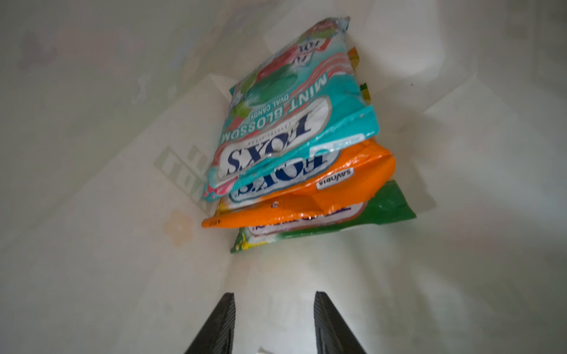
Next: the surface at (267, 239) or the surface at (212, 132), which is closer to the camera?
The surface at (267, 239).
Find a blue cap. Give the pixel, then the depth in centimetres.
Blue cap not found.
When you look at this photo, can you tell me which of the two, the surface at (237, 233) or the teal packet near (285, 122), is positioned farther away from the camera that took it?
The surface at (237, 233).
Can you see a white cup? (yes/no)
No.
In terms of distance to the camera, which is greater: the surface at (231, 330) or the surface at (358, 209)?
The surface at (358, 209).
